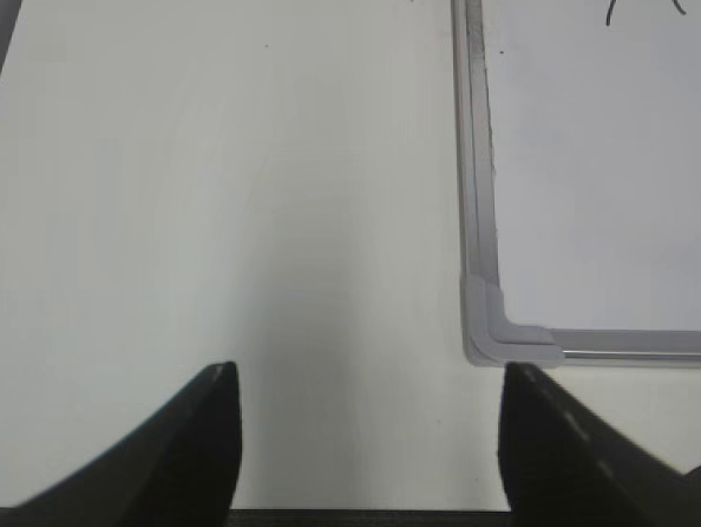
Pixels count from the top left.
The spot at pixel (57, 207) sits three hundred seventy-five millimetres from the camera.
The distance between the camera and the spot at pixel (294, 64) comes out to four hundred four millimetres.
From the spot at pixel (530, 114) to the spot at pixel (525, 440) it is three hundred six millimetres.
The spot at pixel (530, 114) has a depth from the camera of three hundred seventy millimetres.
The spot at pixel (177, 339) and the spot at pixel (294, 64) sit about two hundred four millimetres from each other.
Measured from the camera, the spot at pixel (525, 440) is one hundred four millimetres away.
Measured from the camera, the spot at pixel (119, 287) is three hundred fifty-two millimetres away.
